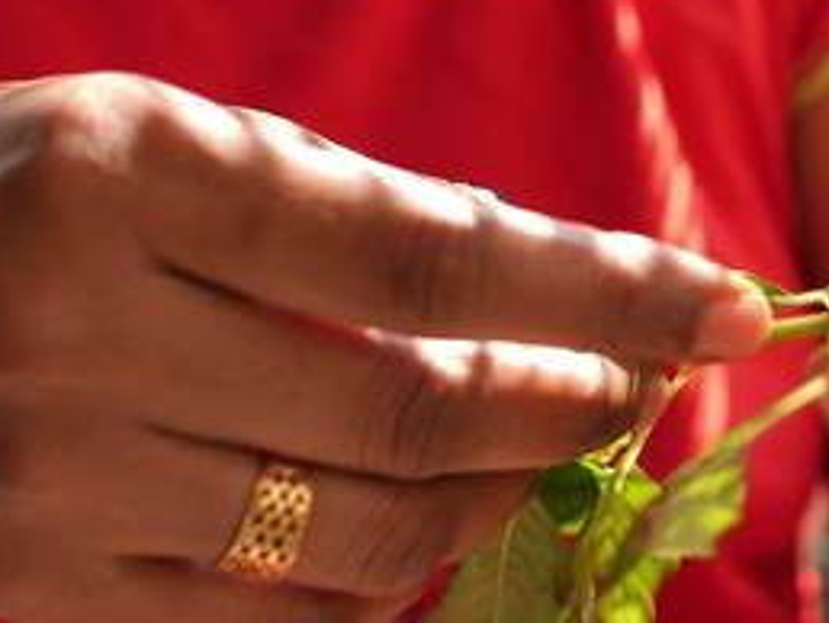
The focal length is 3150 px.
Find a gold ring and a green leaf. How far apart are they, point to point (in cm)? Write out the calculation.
Gold ring: pixel (271, 525), depth ≈ 49.1 cm
Green leaf: pixel (695, 508), depth ≈ 44.1 cm
Offset in the image plane ≈ 6.7 cm
Depth offset = 49.1 − 44.1 = 5.0 cm
Straight-line distance = √(offset in the image plane² + depth offset²) = √(6.7² + 5.0²) = 8.4 cm
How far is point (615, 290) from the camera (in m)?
0.464
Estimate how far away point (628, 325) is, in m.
0.464
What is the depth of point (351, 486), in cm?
48.7
